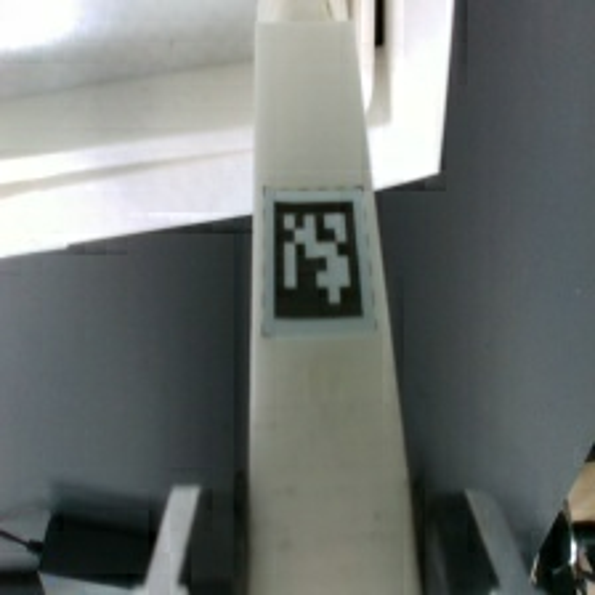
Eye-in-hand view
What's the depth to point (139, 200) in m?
0.188

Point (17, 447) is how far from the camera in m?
0.364

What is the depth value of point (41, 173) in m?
0.185

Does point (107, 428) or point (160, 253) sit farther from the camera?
point (107, 428)

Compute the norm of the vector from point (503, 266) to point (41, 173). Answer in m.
0.248

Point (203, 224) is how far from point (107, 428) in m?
0.171

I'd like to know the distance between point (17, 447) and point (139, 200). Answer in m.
0.266

